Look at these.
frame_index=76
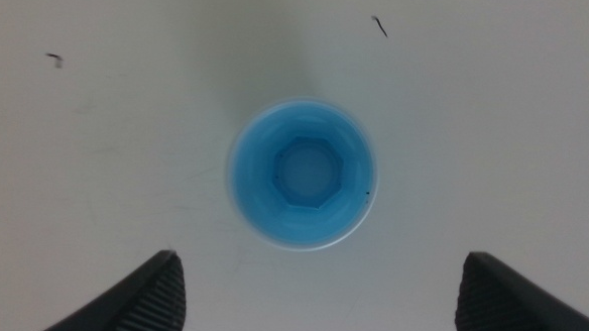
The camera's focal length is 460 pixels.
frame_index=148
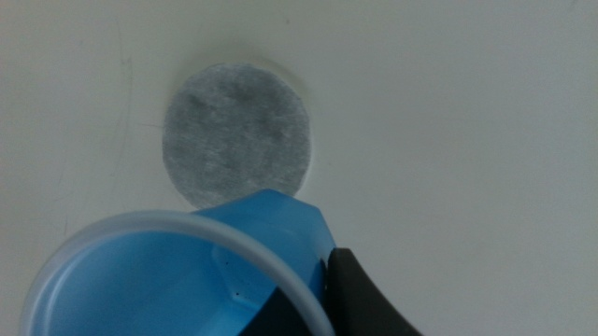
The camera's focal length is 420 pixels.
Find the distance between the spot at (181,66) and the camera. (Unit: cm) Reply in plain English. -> It's 25.5 cm away.
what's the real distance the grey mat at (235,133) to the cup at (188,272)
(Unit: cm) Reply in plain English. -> Roughly 10.1 cm.
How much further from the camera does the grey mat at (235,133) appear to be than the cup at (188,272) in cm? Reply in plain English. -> Close to 8.3 cm.
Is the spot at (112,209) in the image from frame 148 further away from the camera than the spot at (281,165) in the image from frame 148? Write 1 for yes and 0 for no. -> 1
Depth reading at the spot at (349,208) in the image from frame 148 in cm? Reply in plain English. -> Depth: 24.0 cm.
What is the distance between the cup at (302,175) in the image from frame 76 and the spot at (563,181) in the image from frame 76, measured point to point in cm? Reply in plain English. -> It comes to 16.6 cm.
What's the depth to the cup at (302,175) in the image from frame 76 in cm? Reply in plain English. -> 30.0 cm, roughly.
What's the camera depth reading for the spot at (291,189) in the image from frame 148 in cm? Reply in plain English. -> It's about 23.7 cm away.
